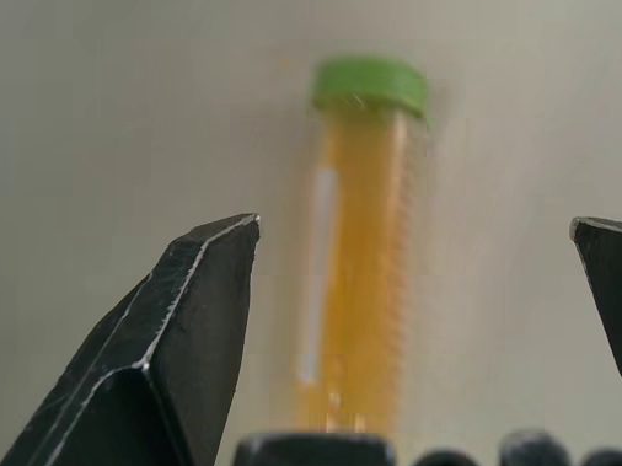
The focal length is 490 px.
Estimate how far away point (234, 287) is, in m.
0.083
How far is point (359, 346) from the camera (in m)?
0.133
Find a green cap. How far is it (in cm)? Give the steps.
Position in the image: (364, 78)
Edge pixels: (317, 78), (426, 90)
Size in the image = sqrt((426 - 317)^2 + (90 - 78)^2) = 110 px
Physical size ≈ 3.3 cm
Depth = focal length * physical size / size in the image = 490 * 3.3 / 110 = 14.7 cm
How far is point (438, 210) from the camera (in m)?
0.161
